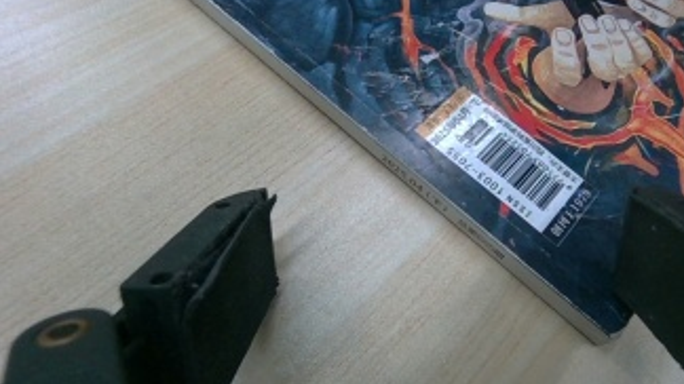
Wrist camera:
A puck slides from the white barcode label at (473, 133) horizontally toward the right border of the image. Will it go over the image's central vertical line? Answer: no
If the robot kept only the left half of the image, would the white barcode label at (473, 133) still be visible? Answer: no
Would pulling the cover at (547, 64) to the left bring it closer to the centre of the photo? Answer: yes
